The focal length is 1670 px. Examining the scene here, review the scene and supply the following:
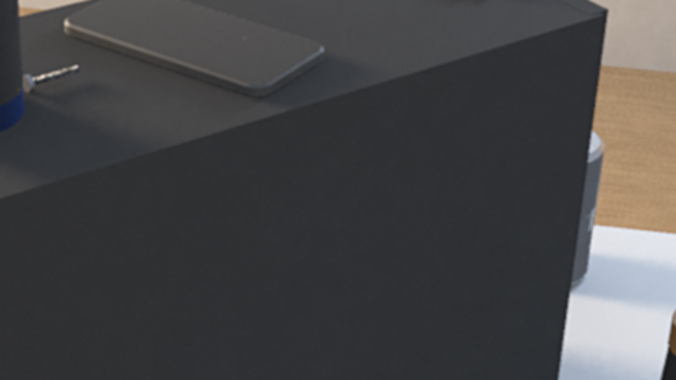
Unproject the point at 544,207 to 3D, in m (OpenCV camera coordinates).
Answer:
(0.131, 0.011, 1.063)

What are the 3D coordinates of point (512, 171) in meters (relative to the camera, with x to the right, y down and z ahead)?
(0.107, -0.011, 1.027)

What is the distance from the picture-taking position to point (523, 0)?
103.0 centimetres

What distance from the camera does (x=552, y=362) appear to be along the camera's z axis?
114.2cm

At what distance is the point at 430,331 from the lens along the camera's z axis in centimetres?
104.6

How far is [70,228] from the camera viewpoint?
83.3cm

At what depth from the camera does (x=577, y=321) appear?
1317 mm

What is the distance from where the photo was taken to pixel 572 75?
1022 mm

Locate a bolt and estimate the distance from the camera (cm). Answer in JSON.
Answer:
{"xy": [46, 78], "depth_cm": 89.8}

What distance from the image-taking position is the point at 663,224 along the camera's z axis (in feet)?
9.562

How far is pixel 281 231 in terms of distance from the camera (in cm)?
92.6

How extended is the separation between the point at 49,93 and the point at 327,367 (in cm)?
24.2
